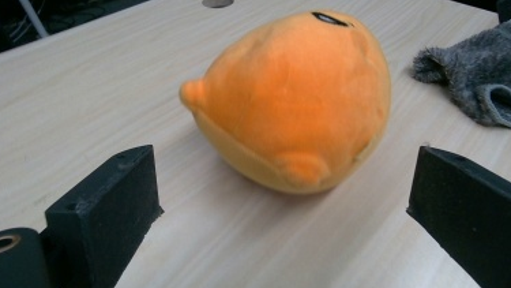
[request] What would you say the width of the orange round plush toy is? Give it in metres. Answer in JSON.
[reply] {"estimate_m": 0.124}
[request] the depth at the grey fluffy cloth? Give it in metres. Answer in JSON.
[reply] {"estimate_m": 0.289}
